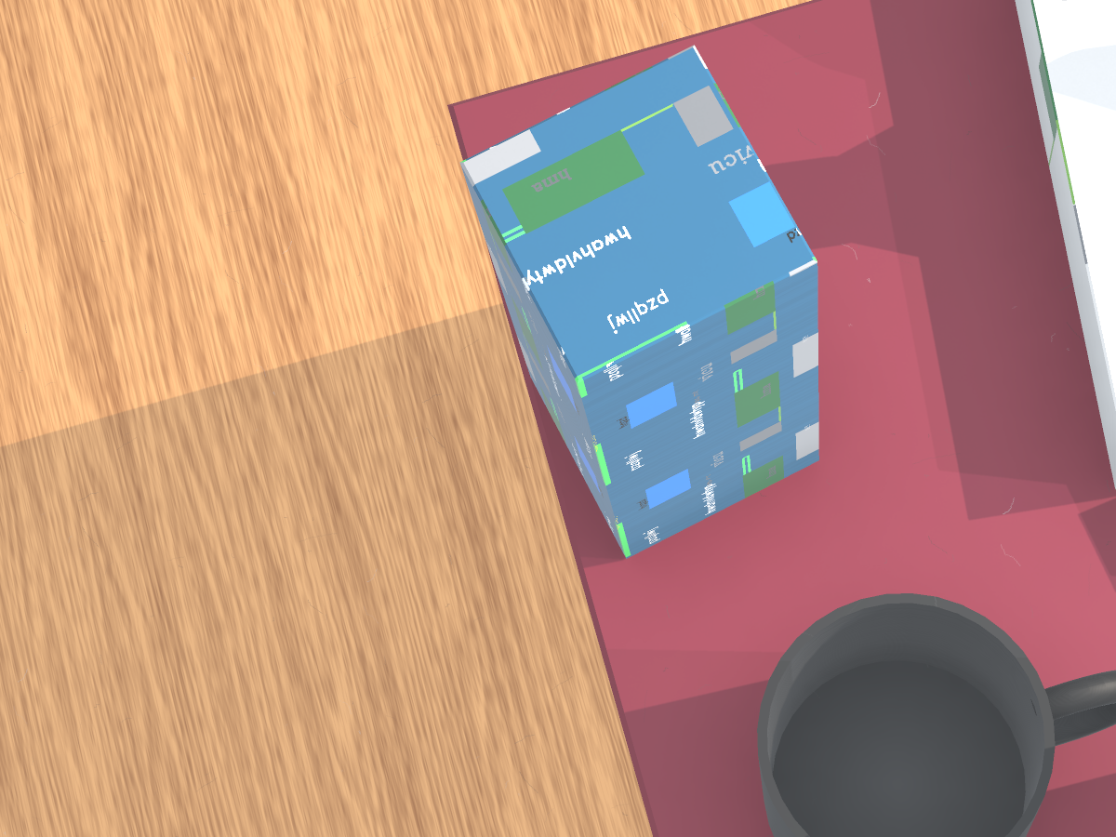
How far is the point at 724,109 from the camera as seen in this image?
798 millimetres

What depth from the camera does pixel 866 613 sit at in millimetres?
877

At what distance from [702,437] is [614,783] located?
0.86 m

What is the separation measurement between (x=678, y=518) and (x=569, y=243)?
188 millimetres

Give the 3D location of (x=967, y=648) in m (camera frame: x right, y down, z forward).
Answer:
(0.128, 0.072, 0.904)

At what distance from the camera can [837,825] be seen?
3.079 ft

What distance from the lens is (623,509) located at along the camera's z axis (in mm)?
915

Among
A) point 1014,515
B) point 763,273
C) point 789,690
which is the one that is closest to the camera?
point 763,273

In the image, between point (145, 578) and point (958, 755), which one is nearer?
point (958, 755)

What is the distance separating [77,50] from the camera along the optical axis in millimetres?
1889

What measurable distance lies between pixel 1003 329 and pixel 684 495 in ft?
0.44

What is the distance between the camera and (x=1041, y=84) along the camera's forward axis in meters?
0.99

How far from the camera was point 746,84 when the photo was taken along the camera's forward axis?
101.8 centimetres

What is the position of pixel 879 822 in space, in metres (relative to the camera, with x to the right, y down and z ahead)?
(0.104, 0.131, 0.937)

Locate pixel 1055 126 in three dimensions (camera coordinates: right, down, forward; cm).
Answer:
(16.6, -9.7, 96.9)

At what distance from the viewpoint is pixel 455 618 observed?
1.76 meters

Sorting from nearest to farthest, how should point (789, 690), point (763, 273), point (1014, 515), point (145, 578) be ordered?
point (763, 273)
point (789, 690)
point (1014, 515)
point (145, 578)

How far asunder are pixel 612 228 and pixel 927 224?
0.23m

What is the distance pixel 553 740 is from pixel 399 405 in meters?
0.23

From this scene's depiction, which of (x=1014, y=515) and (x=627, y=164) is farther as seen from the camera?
(x=1014, y=515)

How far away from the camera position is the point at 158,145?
73.43 inches

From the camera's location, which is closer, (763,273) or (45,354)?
(763,273)

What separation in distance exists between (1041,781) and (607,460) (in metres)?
0.16
